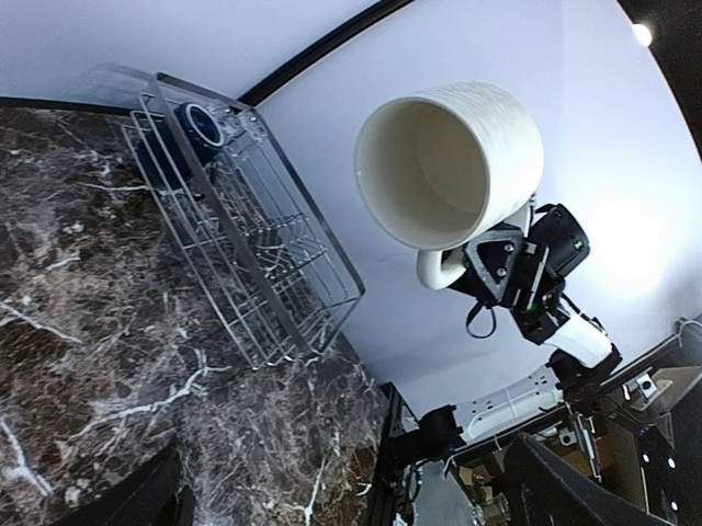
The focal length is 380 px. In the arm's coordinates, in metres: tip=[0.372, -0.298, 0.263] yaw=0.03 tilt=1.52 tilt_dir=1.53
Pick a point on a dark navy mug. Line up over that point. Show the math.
Dark navy mug: at (203, 132)
Going straight down, the gripper lands at: (54, 525)
Offset right in the picture ~ -0.129 m, after correcting for the viewing angle (in raw pixels, the point is right of the landing spot)
Offset up in the picture ~ 0.403 m
Picture right, in the arm's axes = (cos(yaw), sin(yaw)) = (cos(0.03), sin(0.03)) = (1.000, 0.030)
Picture up, in the arm's axes = (-sin(yaw), cos(yaw)) = (-0.030, 1.000)
Move = offset right * picture right + offset up * picture up = -0.129 * (1.000, 0.030) + 0.403 * (-0.030, 1.000) = (-0.141, 0.399) m
New position = tip + move = (0.372, -0.298) + (-0.141, 0.399) = (0.231, 0.101) m
Distance to move = sqrt((-0.141)**2 + 0.399**2) = 0.423 m
Lined up before moving (within 0.02 m)? 0.423 >= 0.02, so no
